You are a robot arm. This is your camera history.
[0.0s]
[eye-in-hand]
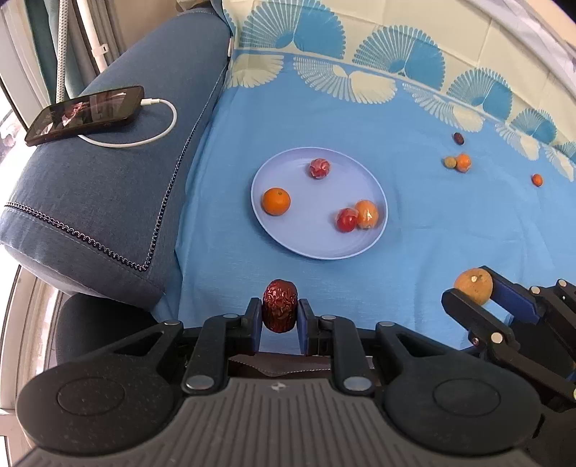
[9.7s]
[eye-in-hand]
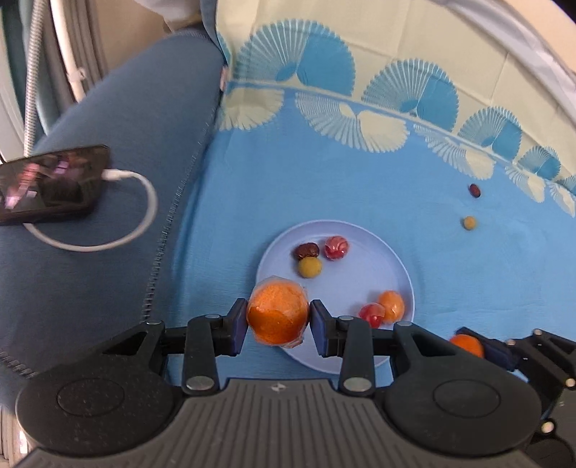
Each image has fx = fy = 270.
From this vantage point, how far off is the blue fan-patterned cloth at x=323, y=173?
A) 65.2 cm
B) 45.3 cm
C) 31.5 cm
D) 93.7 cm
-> B)
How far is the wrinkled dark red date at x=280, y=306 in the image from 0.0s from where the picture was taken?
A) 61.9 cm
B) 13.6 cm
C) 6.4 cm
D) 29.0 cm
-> B)
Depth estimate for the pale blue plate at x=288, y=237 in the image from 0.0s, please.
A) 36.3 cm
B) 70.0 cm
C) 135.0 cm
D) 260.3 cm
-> A)
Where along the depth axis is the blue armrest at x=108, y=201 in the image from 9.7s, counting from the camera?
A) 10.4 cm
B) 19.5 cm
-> B)
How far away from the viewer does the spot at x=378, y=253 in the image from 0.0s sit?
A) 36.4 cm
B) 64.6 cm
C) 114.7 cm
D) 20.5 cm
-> A)
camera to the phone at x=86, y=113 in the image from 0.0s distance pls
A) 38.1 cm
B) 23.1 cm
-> B)
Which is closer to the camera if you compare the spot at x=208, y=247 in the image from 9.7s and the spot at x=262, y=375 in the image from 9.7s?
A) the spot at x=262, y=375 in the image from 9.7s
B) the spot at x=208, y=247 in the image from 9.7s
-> A)
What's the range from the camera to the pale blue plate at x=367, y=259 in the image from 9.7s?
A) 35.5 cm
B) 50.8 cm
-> A)
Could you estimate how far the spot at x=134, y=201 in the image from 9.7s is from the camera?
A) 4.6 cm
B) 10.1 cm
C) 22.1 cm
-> C)
